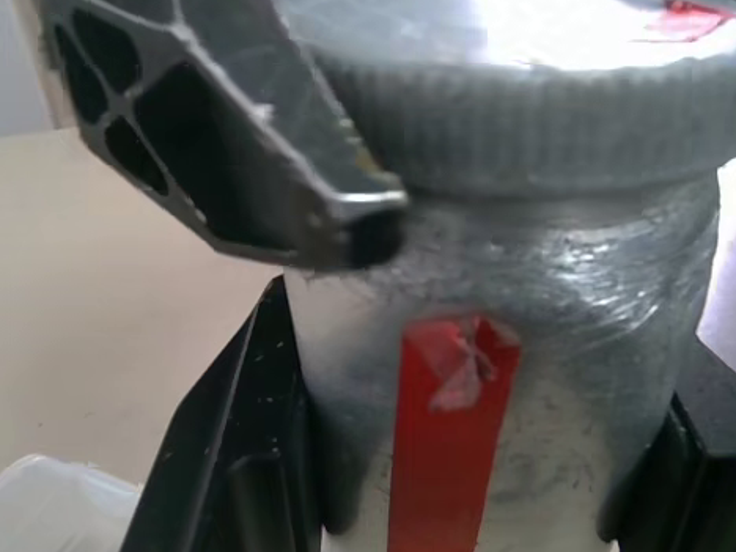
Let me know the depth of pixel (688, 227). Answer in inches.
2.1 in.
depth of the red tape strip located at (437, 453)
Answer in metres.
0.058 m.
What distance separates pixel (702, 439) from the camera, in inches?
2.4 in.
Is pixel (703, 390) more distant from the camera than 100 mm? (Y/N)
N.
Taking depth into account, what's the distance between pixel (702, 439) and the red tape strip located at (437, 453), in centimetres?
2.6 cm.
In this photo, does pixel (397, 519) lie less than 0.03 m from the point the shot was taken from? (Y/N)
N.
